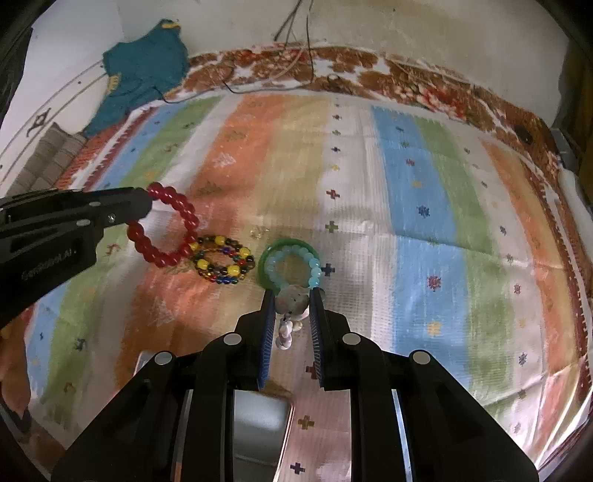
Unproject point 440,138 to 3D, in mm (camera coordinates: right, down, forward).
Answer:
(339, -243, 416)

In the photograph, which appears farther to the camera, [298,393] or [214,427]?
[298,393]

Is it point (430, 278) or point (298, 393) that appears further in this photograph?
point (430, 278)

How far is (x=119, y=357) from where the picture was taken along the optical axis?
19.0 cm

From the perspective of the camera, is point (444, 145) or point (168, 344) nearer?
point (168, 344)

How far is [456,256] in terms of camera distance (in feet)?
0.861

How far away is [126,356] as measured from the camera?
0.629 feet

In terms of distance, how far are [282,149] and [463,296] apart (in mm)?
365

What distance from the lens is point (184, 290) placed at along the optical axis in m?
0.249

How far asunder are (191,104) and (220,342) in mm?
647

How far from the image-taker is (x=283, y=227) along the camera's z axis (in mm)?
292

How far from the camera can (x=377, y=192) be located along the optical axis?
12.59 inches

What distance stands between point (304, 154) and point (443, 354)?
0.362m

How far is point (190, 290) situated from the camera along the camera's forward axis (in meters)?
0.250

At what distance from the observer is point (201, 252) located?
275 mm

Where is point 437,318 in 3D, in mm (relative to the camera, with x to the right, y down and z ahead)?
(170, 92, 226)

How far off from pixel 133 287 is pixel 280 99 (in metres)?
0.499

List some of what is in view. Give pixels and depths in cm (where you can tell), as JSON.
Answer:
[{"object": "pale bead strand", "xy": [285, 334]}, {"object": "multicolour bead bracelet", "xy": [222, 265]}, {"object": "small gold ring", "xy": [259, 233]}, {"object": "green bangle", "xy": [287, 247]}, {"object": "shiny metal tray", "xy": [259, 426]}, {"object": "grey stone pendant", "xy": [293, 300], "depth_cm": 12.4}]
